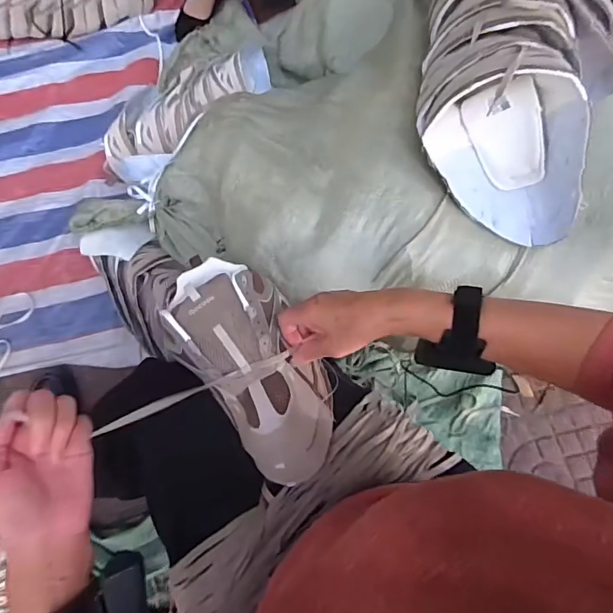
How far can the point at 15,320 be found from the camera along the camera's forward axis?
2.749 ft

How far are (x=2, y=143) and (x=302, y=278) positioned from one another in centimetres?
82.2

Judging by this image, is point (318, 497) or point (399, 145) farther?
point (399, 145)

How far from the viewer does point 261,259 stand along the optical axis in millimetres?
607

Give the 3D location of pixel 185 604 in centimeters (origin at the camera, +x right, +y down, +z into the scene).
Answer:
(-12.0, 28.5, 43.8)

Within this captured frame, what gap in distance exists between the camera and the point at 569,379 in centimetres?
38.3

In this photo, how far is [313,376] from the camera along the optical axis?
51.0cm

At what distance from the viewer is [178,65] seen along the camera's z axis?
101.7cm

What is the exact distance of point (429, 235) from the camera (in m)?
0.620

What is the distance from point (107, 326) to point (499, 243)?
719mm

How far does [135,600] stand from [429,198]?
21.67 inches

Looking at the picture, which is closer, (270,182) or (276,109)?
(270,182)

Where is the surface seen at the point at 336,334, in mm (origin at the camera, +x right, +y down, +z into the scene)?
(26, 26, 446)

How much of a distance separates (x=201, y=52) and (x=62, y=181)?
463 millimetres

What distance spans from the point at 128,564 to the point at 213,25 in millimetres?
1089

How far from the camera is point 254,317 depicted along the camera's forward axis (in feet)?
1.630

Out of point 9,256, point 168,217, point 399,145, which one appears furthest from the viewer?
point 9,256

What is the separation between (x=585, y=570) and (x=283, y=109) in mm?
636

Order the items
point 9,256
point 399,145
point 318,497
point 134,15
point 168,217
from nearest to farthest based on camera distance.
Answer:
point 318,497 → point 399,145 → point 168,217 → point 9,256 → point 134,15

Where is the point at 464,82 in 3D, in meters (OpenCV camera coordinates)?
(0.180, -0.263, 0.521)

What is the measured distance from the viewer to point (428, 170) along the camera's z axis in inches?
24.20

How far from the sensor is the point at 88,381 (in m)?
0.848
